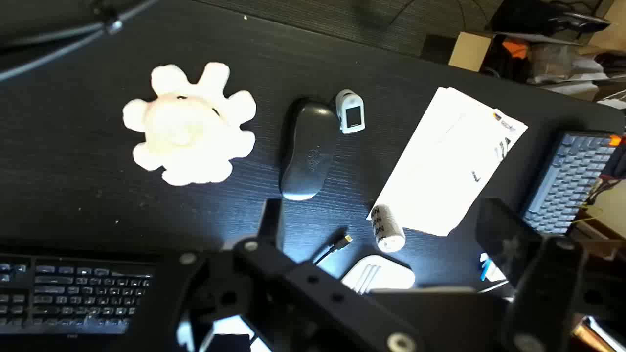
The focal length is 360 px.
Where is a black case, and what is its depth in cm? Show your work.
Pixel: (308, 151)
Edge pixels: (288, 199), (322, 101)
Apparent size = sqrt((322 - 288)^2 + (199 - 101)^2) = 104 px
Physical size ≈ 16.7 cm
Depth = focal length * physical size / apparent size = 360 * 16.7 / 104 = 57.8 cm
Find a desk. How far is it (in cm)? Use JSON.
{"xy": [98, 205], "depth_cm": 54.3}
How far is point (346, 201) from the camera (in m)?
0.678
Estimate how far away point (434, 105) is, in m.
0.622
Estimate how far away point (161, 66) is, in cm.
47.0
